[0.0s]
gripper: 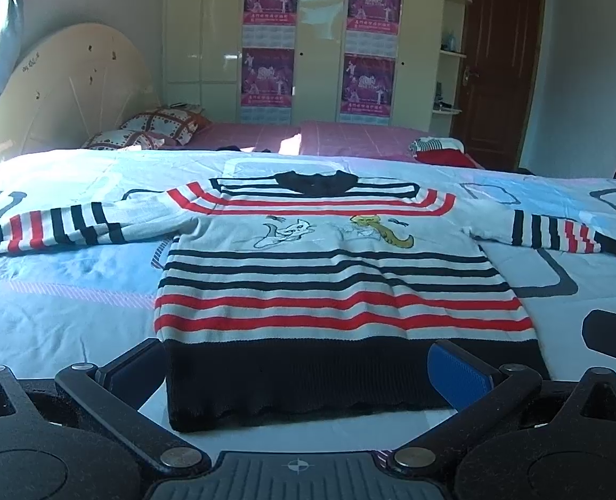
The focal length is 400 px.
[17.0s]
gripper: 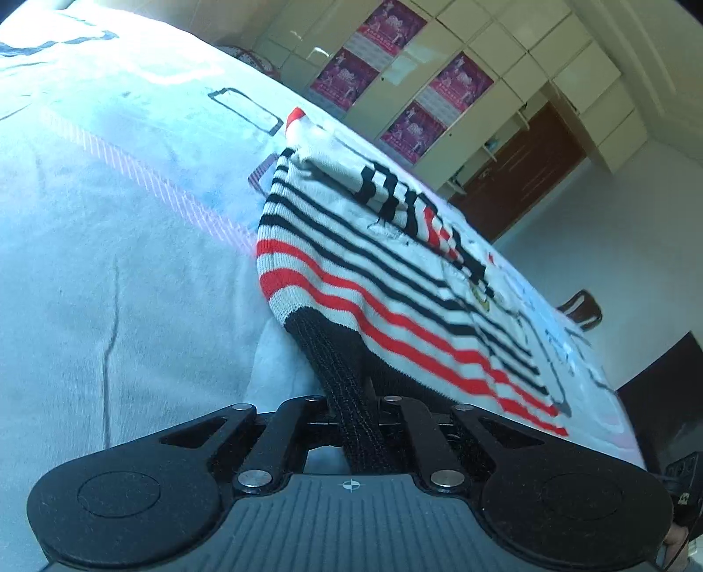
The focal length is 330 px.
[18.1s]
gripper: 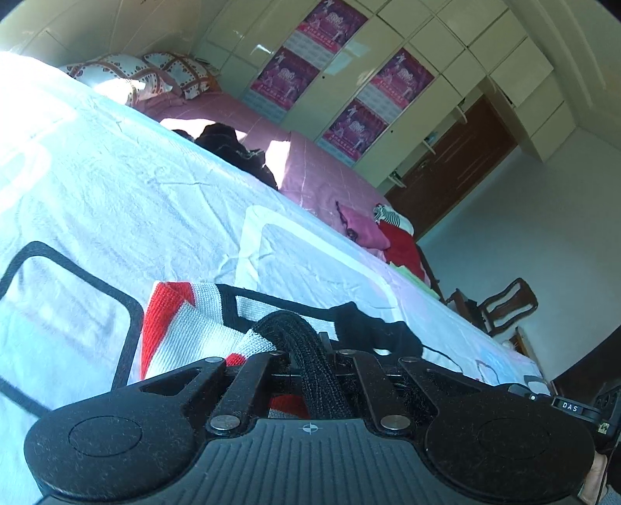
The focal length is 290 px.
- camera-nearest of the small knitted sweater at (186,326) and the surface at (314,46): the small knitted sweater at (186,326)
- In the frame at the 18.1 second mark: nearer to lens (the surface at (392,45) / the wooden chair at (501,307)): the surface at (392,45)
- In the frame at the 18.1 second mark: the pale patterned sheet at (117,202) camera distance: 0.207 m
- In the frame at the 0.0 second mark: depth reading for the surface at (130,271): 0.467 m
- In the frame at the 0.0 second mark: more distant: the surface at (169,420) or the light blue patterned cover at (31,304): the light blue patterned cover at (31,304)
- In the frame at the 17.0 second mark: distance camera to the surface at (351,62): 2.111 m
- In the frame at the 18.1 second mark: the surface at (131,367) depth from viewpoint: 0.144 m
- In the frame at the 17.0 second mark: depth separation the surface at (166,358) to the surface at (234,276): 0.055 m
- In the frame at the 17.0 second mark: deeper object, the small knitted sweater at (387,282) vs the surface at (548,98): the surface at (548,98)
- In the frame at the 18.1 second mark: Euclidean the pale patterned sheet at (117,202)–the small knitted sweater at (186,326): 0.136 m
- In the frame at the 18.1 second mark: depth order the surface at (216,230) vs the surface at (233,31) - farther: the surface at (233,31)
